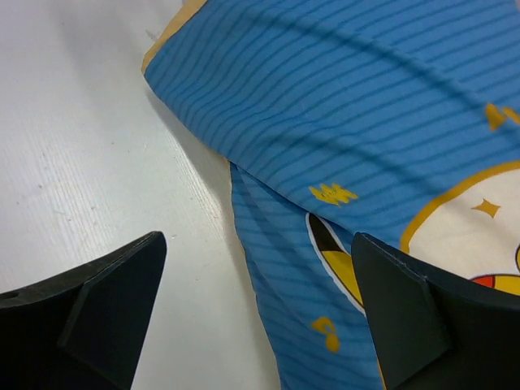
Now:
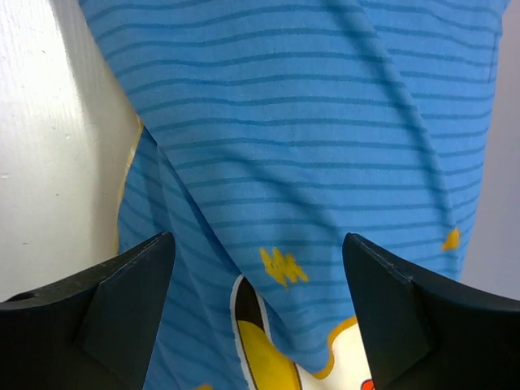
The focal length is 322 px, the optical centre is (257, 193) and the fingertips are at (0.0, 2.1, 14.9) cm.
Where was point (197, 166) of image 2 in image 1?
[257, 160]
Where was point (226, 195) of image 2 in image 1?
[276, 165]
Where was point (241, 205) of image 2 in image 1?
[288, 167]
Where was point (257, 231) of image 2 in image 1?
[305, 177]
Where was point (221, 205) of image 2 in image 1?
[275, 173]
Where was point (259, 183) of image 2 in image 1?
[293, 147]
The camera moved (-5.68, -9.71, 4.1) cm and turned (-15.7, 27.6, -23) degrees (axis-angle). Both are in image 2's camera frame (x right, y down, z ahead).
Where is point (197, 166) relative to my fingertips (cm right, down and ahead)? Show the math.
Same point in image 1: (257, 160)
Lens distortion: small
Corrected for the turn = (257, 160) rotated by (15.7, -27.6, 23) degrees = (123, 25)
Shift in y = 25 - 166 = -141 px
Pixels from centre = 25 - 193 = -168 px
Depth = (focal length * move down - pixels from centre * move ahead) / shift = (322 * (-9.71) - (-168) * 4.1) / (-141) = (-3126.62 - (-688.8)) / (-141) = -2437.82 / (-141) = 17.3 cm
Right of the camera = (x - centre x) * depth / focal length = (197 - 257) * 17.3 / 322 = -3.2 cm
Down from the camera = (y - centre y) * depth / focal length = (166 - 193) * 17.3 / 322 = -1.5 cm
From the fingertips = (right, down, depth) - fingertips = (-3.2, -1.5, 17.3) - (0.0, 2.1, 14.9) = (-3.2, -3.6, 2.4) cm
Between the fingers? no
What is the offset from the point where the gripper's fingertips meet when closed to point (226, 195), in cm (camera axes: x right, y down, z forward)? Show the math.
Same point in image 1: (276, 165)
Lens distortion: small
Corrected for the turn = (276, 165) rotated by (15.7, -27.6, 23) degrees = (143, 43)
Shift in y = 43 - 195 = -152 px
Pixels from centre = 43 - 193 = -150 px
Depth = (focal length * move down - pixels from centre * move ahead) / shift = (322 * (-9.71) - (-150) * 4.1) / (-152) = (-3126.62 - (-615)) / (-152) = -2511.62 / (-152) = 16.5 cm
Right of the camera = (x - centre x) * depth / focal length = (226 - 257) * 16.5 / 322 = -1.6 cm
Down from the camera = (y - centre y) * depth / focal length = (195 - 193) * 16.5 / 322 = 0.1 cm
From the fingertips = (right, down, depth) - fingertips = (-1.6, 0.1, 16.5) - (0.0, 2.1, 14.9) = (-1.6, -2.0, 1.6) cm
Between the fingers? no
